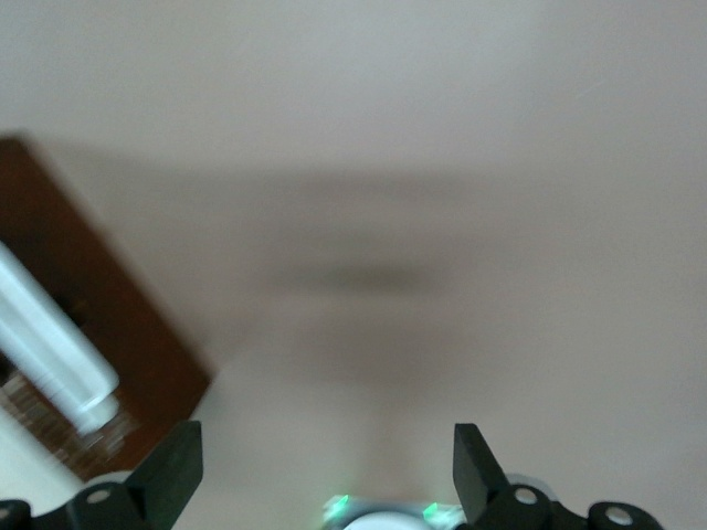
What's the distance from my viewpoint to the surface at <289, 304>? In m, please. Round it. Answer: 0.53 meters.
If you measured from the camera, would the surface at <283, 152> or the surface at <549, 425> be closer? Answer: The surface at <283, 152>.
In three-dimensional space, how far apart are the surface at <51, 339> and the surface at <428, 200>? In m, please. Round it. Answer: 0.38 meters.
Looking at this photo, is the surface at <169, 147> farther from the camera than the surface at <51, 339>? Write 1 for yes and 0 for no. Answer: 1
How far is the surface at <283, 152> located from the surface at <623, 277>? In m, please. Round it. Answer: 0.40 meters.
